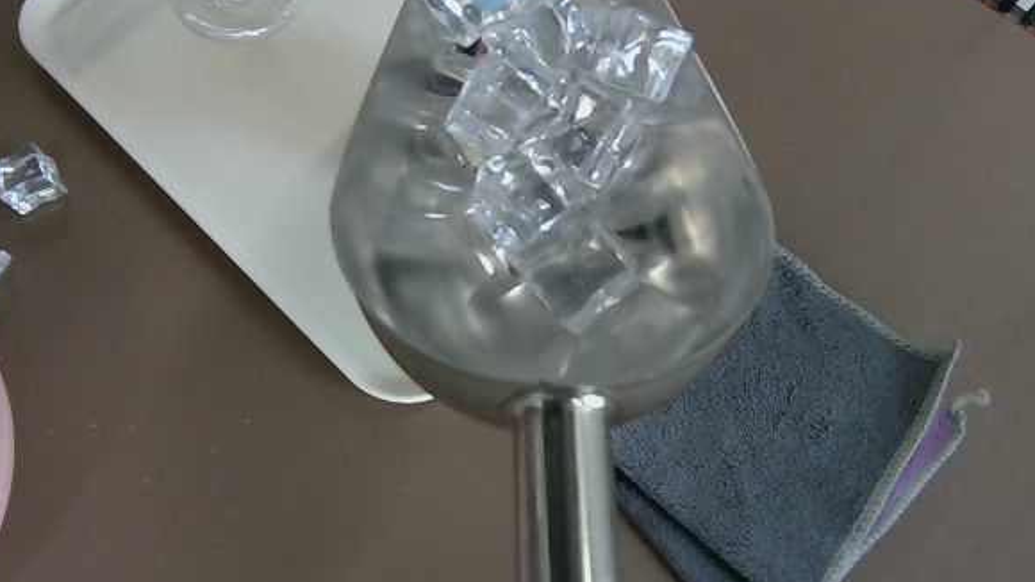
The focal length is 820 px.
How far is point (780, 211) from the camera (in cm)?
37.9
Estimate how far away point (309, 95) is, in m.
0.407
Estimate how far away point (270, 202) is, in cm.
38.6
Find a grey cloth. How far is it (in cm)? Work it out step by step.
Position in the image: (784, 463)
Edge pixels: (676, 574), (878, 322)
Size in pixels = √((878 - 676)² + (574 - 322)²) = 323 px
Real size ≈ 13.8 cm
Depth = focal length × real size / size in pixels = 820 × 13.8 / 323 = 35.0 cm
